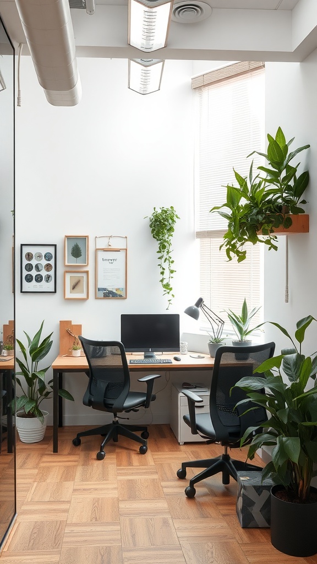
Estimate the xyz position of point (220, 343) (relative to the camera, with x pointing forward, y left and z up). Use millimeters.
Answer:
(4352, -570, -565)

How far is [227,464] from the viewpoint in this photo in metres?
3.31

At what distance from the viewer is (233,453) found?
3965mm

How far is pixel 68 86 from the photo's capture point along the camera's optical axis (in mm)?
2898

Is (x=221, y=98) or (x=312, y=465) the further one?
(x=221, y=98)

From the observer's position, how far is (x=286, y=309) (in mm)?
3436

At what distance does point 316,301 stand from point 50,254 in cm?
268

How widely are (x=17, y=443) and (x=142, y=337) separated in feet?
4.77

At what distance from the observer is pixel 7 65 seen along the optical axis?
2613mm

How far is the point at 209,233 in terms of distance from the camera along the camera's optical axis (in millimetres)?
4668

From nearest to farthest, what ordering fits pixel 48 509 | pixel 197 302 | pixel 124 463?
pixel 48 509 → pixel 124 463 → pixel 197 302

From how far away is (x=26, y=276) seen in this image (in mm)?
4621

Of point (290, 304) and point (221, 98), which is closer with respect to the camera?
point (290, 304)

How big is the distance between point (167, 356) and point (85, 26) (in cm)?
283

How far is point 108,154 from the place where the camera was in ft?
15.4

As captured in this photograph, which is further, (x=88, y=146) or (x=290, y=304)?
(x=88, y=146)

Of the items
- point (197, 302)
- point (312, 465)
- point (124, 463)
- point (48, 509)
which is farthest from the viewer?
point (197, 302)

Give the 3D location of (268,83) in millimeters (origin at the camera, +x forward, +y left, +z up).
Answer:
(3709, -859, 1540)

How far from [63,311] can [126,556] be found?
257cm

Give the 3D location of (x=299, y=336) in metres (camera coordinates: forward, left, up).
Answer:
(2.55, -0.76, -0.29)

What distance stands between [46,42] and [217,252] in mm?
2756

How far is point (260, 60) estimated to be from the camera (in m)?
3.08

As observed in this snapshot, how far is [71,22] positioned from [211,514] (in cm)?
293
